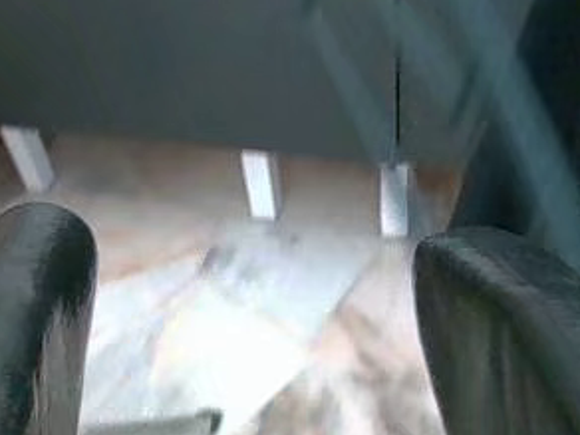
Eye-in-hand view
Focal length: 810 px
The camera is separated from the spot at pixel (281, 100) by 93.8 centimetres.
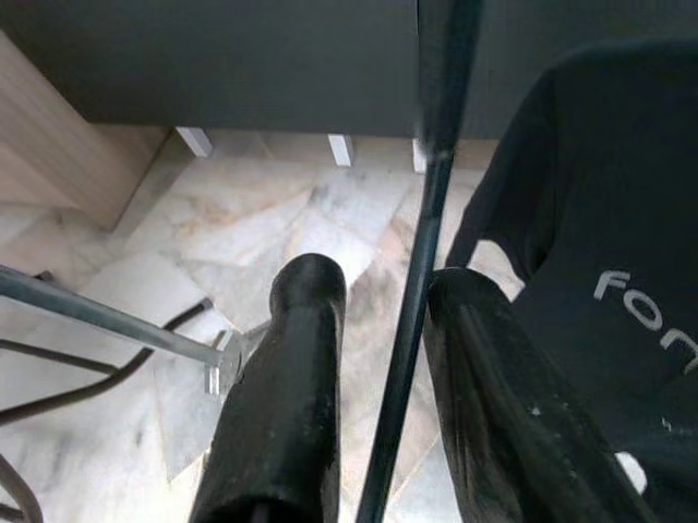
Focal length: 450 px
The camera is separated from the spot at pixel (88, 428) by 89.3 centimetres.
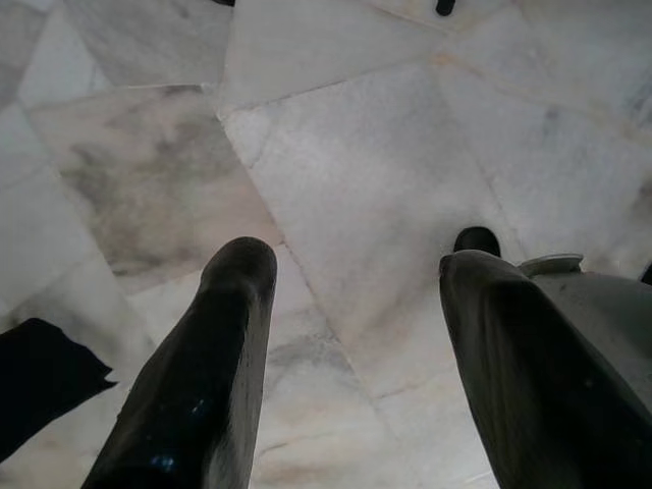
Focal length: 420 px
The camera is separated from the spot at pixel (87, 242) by 75.5 centimetres.
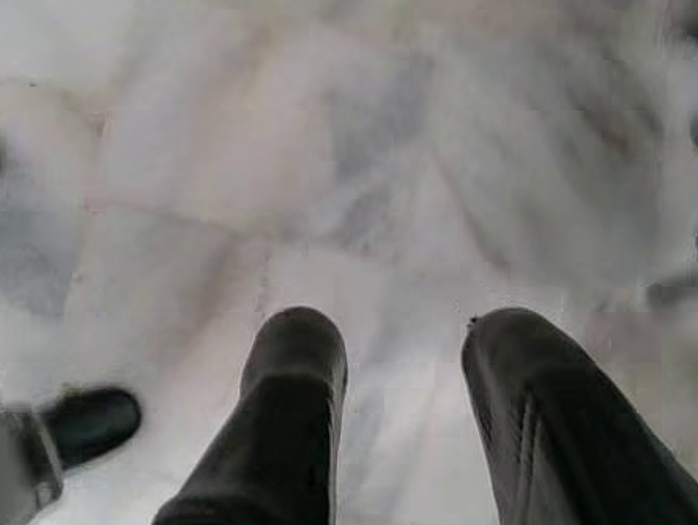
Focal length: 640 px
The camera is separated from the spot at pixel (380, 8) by 80.9 centimetres.
